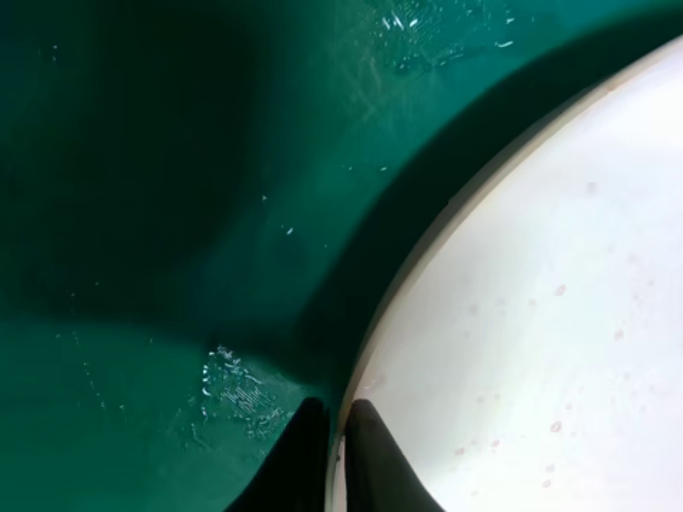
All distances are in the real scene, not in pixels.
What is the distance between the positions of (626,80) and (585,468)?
0.102m

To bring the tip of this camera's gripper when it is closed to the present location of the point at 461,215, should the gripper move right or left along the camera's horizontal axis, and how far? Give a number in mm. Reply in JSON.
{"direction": "right", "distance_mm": 25}

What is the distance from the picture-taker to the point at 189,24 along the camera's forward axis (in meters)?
0.074

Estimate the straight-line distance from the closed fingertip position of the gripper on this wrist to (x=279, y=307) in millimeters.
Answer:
26

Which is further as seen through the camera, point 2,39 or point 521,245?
point 521,245

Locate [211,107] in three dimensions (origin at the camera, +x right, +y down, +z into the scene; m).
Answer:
(-0.022, -0.025, 0.079)

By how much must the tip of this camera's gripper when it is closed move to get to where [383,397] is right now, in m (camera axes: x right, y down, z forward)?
(0.011, -0.003, 0.006)

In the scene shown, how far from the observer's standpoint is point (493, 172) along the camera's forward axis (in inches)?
3.47

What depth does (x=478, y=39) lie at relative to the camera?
0.080 m

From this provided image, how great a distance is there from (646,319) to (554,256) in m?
0.036

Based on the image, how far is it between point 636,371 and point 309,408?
8.7 centimetres

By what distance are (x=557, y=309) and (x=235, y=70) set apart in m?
0.083

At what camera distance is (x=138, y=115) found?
3.04 inches

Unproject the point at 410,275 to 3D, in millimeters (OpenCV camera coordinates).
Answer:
(14, 4, 93)

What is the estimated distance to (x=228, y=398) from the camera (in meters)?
0.102

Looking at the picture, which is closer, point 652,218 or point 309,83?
point 309,83

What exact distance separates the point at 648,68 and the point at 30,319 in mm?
126

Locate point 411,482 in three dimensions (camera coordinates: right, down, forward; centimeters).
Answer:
(0.9, 3.0, 6.1)

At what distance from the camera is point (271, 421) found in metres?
0.106

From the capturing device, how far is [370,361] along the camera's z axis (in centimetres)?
9.7

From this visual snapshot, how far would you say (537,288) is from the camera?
10.0cm

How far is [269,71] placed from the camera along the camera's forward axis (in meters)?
0.078

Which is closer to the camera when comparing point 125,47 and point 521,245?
point 125,47

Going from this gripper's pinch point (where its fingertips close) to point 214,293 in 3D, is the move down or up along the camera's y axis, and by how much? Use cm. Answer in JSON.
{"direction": "up", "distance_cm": 2.7}
